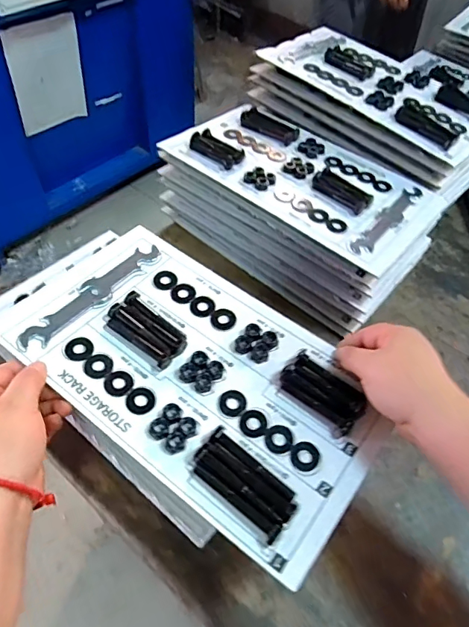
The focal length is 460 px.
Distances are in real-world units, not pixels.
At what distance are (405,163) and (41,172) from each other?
4.056 ft

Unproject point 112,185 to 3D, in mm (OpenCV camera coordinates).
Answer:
(-459, -480, 1762)

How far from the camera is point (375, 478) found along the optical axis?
470 mm

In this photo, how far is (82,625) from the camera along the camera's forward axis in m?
0.954

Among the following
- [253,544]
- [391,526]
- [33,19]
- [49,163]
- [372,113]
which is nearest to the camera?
[253,544]

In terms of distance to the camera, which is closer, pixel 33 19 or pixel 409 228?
pixel 409 228

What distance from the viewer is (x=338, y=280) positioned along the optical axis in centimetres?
54.3

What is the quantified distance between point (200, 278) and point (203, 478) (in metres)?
0.206

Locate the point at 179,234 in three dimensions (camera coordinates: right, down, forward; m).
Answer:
(-0.080, -0.116, 0.680)

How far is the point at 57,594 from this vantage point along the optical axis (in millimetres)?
964

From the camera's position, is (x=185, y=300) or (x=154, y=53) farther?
(x=154, y=53)

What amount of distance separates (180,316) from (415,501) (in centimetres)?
30.0

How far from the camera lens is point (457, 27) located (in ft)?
3.478

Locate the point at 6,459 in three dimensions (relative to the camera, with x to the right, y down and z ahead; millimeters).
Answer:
(-154, 99, 314)

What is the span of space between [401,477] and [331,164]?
39.4 cm

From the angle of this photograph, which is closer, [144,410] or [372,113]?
[144,410]

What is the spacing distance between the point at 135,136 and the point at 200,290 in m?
1.460

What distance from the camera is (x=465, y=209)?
75.9 centimetres

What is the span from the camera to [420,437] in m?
0.340

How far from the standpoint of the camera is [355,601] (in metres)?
0.401

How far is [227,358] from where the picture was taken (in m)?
0.425

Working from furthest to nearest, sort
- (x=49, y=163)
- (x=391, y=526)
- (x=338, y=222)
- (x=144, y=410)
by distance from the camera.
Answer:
1. (x=49, y=163)
2. (x=338, y=222)
3. (x=391, y=526)
4. (x=144, y=410)

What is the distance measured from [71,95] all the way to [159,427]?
4.558 ft
